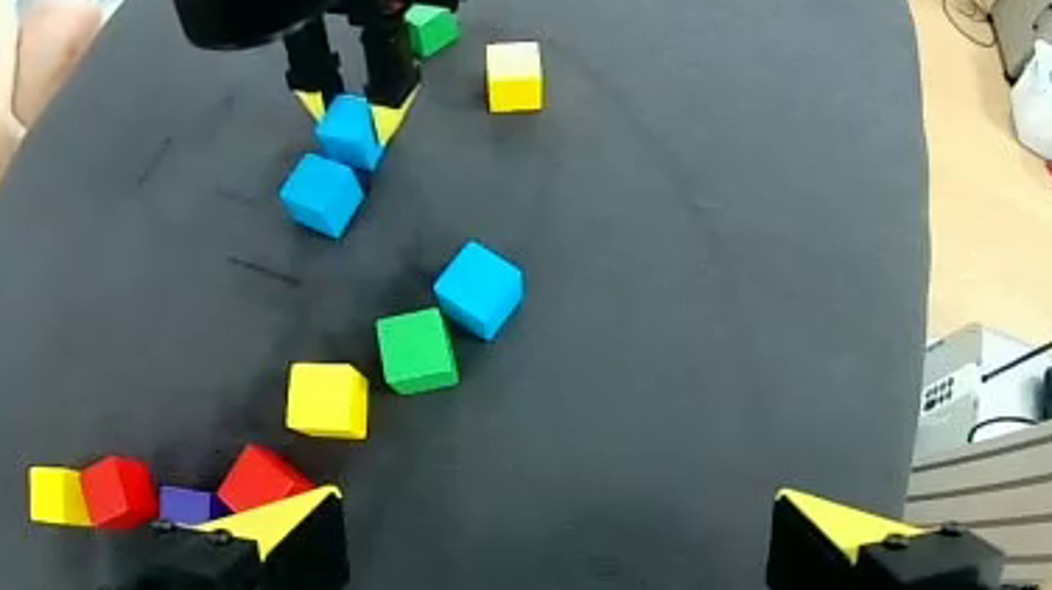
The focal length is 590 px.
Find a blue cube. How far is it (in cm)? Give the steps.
Pixel: (482, 286)
Opposite edges: (448, 266), (511, 313)
Size in the image = √((511 − 448)² + (313 − 266)²) = 79 px
Physical size ≈ 3.6 cm
Distance = focal length × physical size / size in the image = 590 × 3.6 / 79 = 26.9 cm
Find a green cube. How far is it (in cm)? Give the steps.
Pixel: (412, 339)
Opposite edges: (409, 315), (424, 389)
Size in the image = √((424 − 409)² + (389 − 315)²) = 76 px
Physical size ≈ 3.4 cm
Distance = focal length × physical size / size in the image = 590 × 3.4 / 76 = 26.4 cm
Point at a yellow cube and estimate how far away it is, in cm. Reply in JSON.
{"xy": [325, 395], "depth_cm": 24.5}
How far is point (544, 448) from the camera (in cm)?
26.9
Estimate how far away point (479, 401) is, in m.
0.277
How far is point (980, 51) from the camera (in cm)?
147.5
